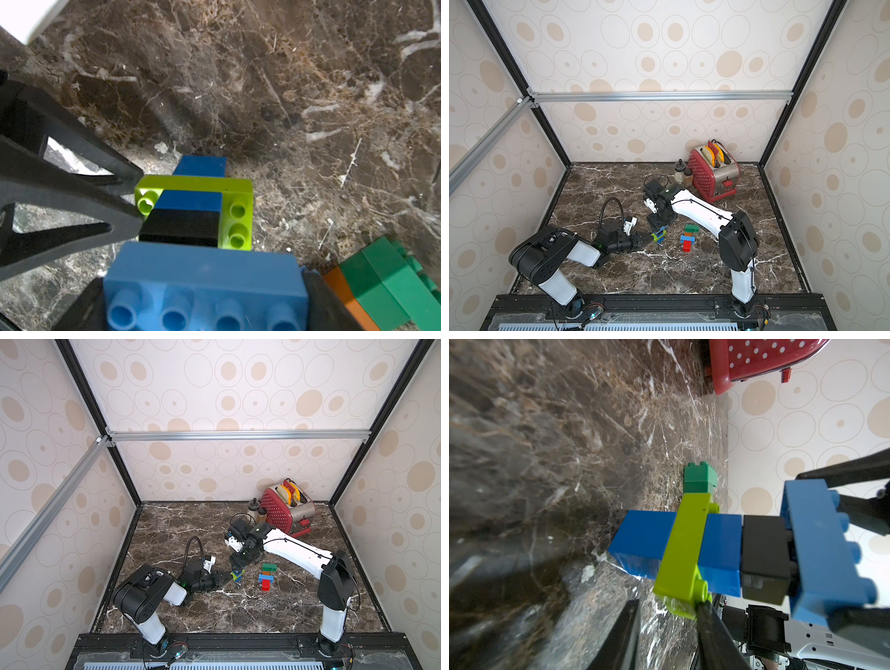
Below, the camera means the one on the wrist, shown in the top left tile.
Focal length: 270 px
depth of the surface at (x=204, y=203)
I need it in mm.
139 mm, roughly.
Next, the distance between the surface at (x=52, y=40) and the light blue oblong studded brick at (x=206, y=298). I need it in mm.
Best guess: 189 mm.
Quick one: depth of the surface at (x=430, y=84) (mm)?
That's 179 mm.
